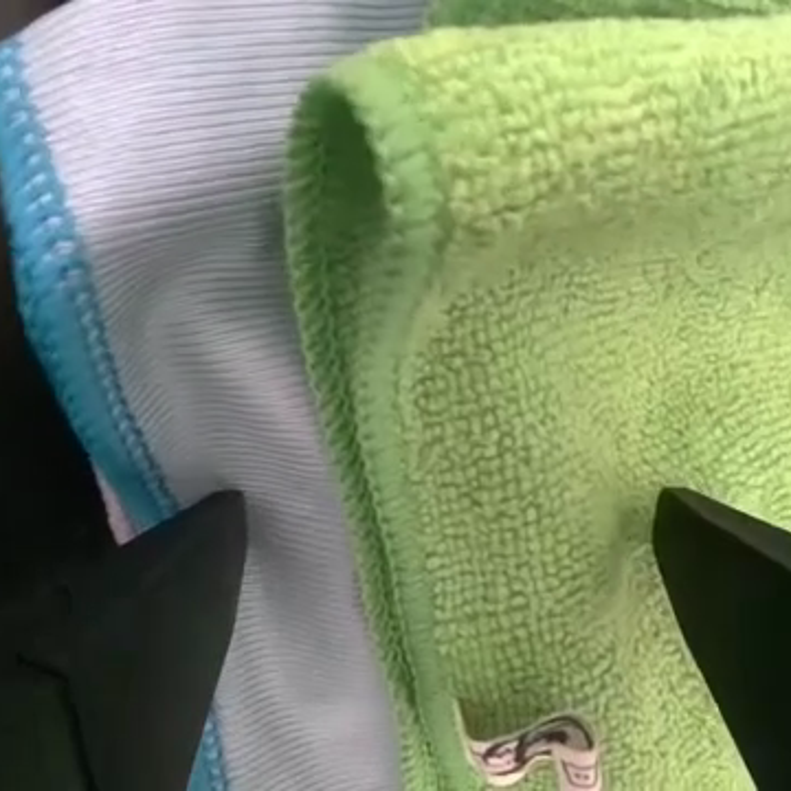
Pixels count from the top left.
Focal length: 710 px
<question>In this wrist-cam shot, should you move up or down to point straight at the green towel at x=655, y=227?</question>
<answer>Up.</answer>
<question>Find the left/right offset of the green towel relative to the tips of the gripper. Roughly is fine.</question>
<answer>1 inch to the right.</answer>
<question>Should the TCP slide left or right to align with the small white tag?</question>
<answer>Right.</answer>
<question>Seen from my wrist camera, is the small white tag above or below my line, and how far? Roughly is fine.</question>
<answer>1 inch down.</answer>
